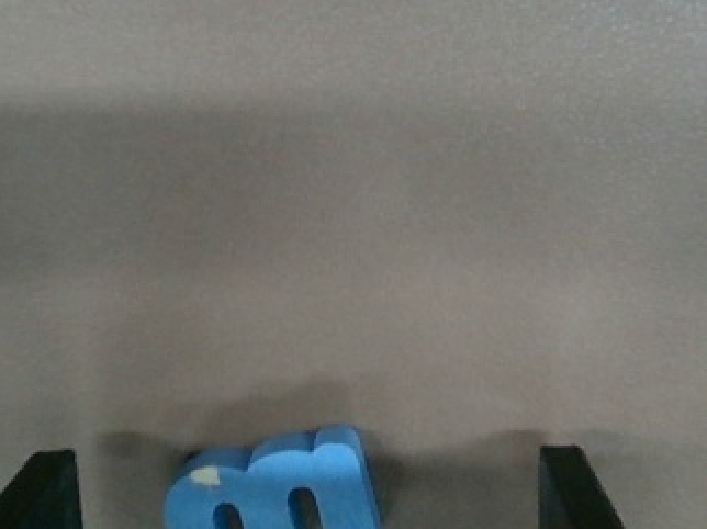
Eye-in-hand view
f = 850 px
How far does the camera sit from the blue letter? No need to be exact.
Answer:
154 millimetres
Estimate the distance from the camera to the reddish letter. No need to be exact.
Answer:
not visible
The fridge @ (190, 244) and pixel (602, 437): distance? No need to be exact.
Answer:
no fridge in this image
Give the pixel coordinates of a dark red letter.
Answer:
not found
